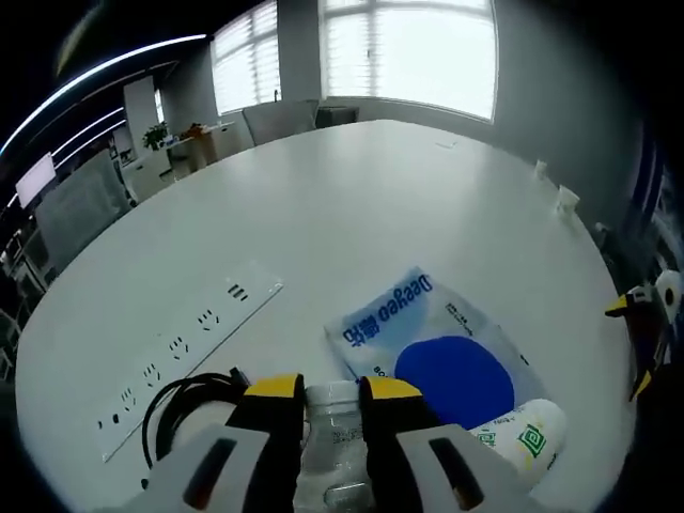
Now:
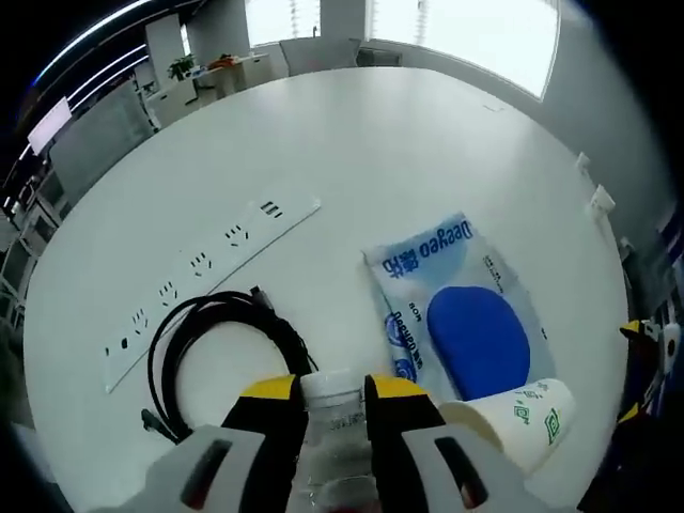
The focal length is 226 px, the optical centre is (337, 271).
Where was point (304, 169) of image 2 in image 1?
[265, 248]
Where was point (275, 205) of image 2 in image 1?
[241, 288]
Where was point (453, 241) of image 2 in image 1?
[412, 297]
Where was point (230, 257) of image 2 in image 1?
[204, 340]
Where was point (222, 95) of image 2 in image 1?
[194, 167]
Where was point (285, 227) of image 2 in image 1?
[252, 309]
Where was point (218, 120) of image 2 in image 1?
[187, 199]
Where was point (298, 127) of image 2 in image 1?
[260, 204]
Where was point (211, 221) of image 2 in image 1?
[185, 306]
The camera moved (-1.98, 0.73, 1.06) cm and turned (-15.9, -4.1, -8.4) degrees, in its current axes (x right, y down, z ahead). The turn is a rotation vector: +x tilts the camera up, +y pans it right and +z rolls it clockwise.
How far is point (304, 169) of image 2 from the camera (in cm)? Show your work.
Same point in image 1: (265, 248)
Lens distortion: too large to triangulate
Depth by eye ≈ 23.9 cm
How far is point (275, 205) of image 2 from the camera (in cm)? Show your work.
Same point in image 1: (241, 288)
Lens distortion: too large to triangulate
Depth by eye ≈ 20.9 cm
